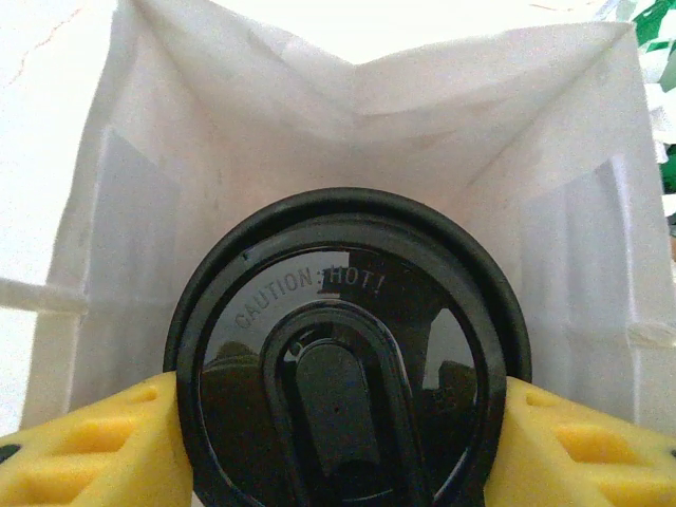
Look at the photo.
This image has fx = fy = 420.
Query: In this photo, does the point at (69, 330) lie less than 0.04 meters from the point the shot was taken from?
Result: no
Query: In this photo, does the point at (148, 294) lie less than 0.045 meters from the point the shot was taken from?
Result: no
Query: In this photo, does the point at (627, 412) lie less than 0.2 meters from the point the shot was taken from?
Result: yes
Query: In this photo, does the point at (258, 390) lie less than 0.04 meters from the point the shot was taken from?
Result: no
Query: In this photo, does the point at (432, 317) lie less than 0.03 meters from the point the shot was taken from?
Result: no
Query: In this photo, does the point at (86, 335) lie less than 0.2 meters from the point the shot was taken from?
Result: yes
